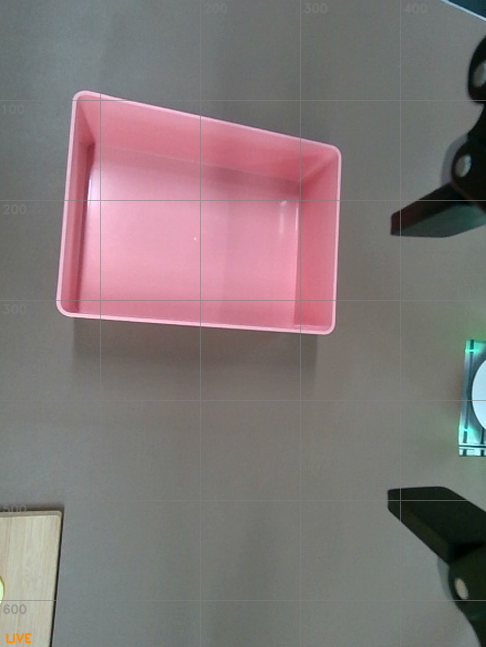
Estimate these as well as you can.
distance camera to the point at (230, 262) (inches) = 23
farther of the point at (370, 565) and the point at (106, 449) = point at (370, 565)
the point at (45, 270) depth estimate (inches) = 21
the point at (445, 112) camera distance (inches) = 29
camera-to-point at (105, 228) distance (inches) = 22
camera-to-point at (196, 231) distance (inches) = 23
